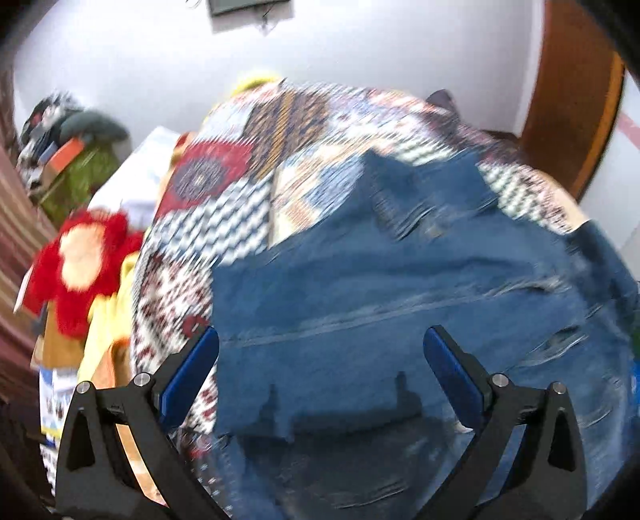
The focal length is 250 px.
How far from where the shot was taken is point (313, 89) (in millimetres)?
550

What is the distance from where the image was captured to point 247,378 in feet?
0.737

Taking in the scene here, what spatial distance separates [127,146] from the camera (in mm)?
1078

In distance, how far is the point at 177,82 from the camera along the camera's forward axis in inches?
36.16

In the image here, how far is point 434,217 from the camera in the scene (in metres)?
0.264

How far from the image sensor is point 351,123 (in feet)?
1.606

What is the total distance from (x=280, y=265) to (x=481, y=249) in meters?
0.243

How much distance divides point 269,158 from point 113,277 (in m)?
0.376

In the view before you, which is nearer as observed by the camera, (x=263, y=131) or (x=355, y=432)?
(x=355, y=432)

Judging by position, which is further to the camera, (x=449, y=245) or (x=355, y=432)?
(x=449, y=245)

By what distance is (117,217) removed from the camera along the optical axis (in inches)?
15.30

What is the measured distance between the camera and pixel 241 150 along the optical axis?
1.482ft

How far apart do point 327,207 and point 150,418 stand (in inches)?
11.82

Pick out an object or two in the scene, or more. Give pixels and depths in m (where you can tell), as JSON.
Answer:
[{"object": "blue denim jacket", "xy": [400, 287], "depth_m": 0.236}, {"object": "patchwork quilt", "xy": [256, 168]}]

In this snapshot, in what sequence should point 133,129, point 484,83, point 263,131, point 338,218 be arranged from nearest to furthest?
point 338,218, point 263,131, point 133,129, point 484,83

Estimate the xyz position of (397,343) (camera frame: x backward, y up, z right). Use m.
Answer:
(-0.204, -0.077, 0.068)

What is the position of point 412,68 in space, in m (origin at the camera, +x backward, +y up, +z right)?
(-1.115, 1.174, 0.565)

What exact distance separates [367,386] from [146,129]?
1658 mm
